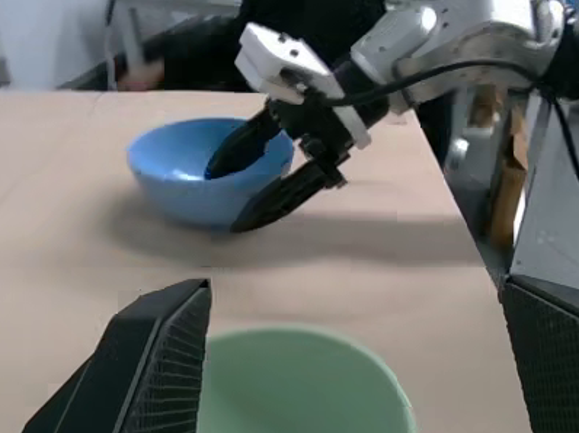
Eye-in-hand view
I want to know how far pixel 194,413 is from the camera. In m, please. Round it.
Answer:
0.09
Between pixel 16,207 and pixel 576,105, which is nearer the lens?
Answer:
pixel 576,105
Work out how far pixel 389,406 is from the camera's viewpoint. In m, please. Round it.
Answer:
0.20
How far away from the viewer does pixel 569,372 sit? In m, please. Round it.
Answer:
0.08
